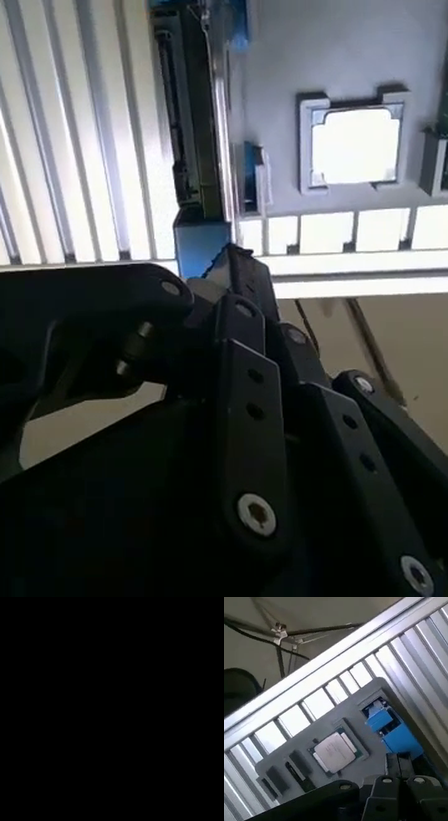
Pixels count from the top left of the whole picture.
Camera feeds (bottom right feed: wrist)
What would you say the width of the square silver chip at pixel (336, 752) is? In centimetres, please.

4.7

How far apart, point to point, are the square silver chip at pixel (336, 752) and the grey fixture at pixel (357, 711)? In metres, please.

0.058

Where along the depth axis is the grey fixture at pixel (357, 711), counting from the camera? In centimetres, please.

33.9

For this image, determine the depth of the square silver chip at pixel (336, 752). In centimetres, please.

32.8

